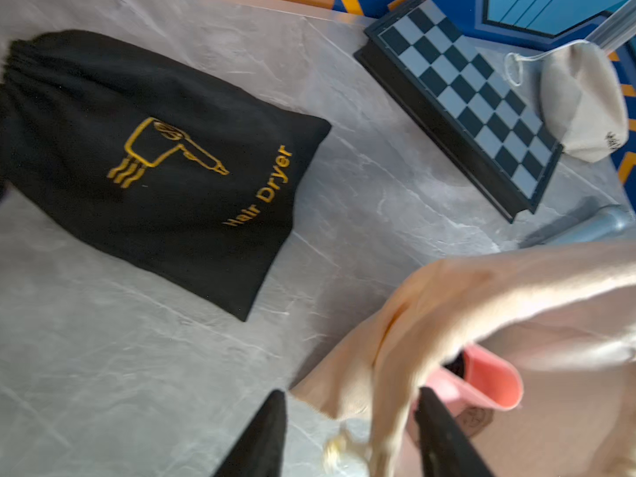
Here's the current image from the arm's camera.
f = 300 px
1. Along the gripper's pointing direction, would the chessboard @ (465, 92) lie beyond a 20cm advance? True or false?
True.
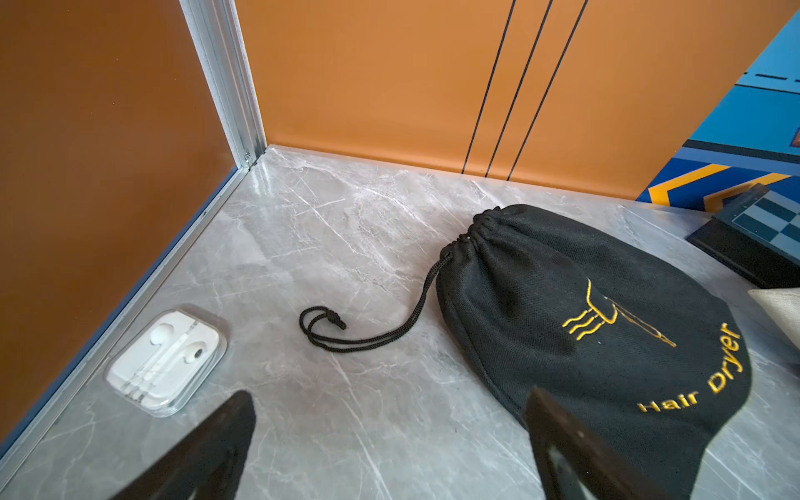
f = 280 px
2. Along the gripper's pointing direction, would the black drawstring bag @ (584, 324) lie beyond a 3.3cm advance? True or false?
True.
